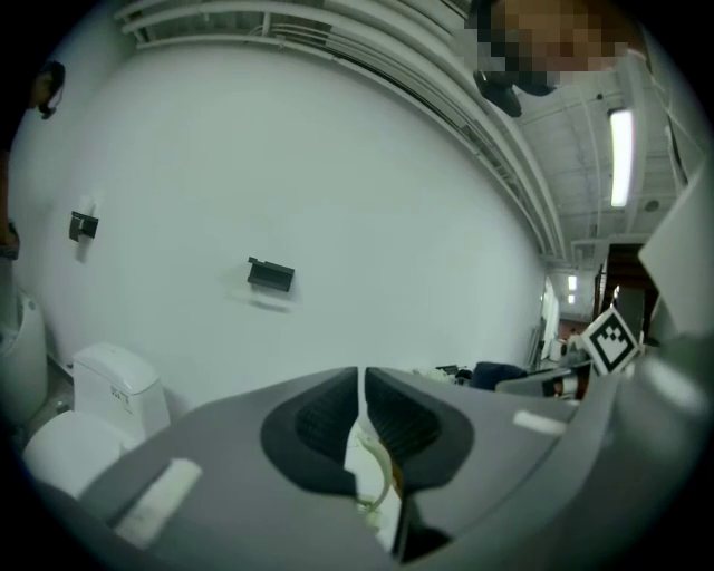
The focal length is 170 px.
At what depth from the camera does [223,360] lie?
0.57 metres

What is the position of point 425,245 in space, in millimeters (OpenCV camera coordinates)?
(381, -229, 939)

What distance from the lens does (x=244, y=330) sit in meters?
0.61

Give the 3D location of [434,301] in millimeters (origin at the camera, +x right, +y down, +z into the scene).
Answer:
(457, 105, 990)

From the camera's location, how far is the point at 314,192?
0.68m

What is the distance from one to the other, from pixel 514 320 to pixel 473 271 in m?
1.27

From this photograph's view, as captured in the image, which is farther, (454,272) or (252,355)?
(454,272)

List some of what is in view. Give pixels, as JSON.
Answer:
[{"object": "brush", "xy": [386, 470]}]

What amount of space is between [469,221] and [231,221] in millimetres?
1494

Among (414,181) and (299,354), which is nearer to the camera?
(299,354)

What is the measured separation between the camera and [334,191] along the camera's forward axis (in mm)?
716

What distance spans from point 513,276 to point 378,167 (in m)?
1.89

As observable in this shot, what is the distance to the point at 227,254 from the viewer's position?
0.57 m

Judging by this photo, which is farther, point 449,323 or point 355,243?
point 449,323

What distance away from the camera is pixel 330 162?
0.70 m

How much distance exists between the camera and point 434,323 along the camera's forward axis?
3.293 ft

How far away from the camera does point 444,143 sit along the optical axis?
3.346 feet

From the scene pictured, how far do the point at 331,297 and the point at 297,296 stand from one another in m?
0.15
